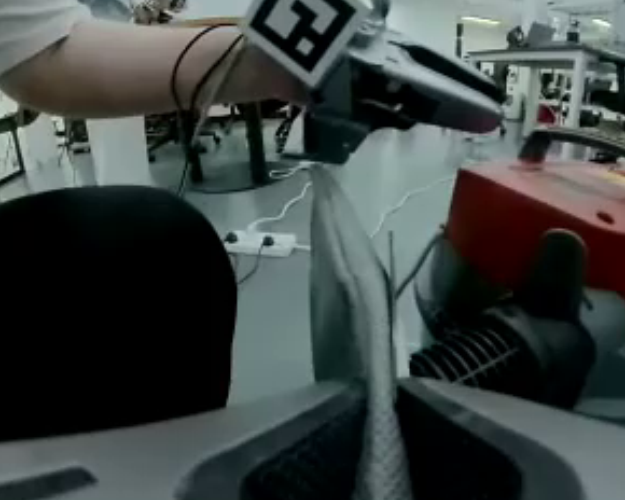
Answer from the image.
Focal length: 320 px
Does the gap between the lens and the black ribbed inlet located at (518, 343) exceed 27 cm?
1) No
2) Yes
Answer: 1) No
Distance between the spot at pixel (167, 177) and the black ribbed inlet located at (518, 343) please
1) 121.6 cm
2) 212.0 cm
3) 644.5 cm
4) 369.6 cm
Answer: 2) 212.0 cm
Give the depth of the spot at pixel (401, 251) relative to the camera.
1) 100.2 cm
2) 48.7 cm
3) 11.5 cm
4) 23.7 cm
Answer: 1) 100.2 cm
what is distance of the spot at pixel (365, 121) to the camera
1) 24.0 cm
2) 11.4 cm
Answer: 1) 24.0 cm
